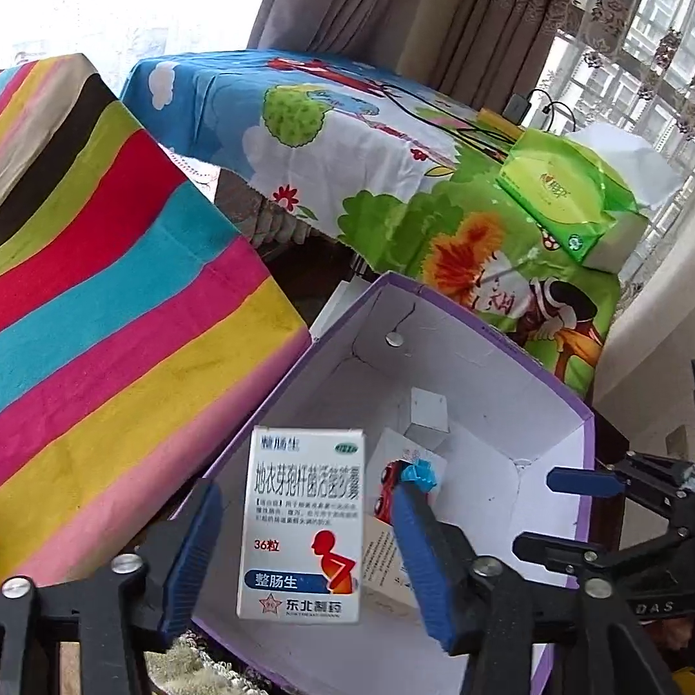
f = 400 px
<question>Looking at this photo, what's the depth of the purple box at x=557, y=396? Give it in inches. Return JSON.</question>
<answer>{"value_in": 12.4}</answer>
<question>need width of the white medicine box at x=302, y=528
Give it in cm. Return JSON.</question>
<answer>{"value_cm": 3.0}</answer>
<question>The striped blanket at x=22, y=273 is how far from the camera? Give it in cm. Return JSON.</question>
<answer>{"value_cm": 25.8}</answer>
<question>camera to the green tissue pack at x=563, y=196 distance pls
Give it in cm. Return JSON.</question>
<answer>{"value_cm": 26.5}</answer>
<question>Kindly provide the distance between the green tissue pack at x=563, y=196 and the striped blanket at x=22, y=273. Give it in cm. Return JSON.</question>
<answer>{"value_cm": 46.4}</answer>
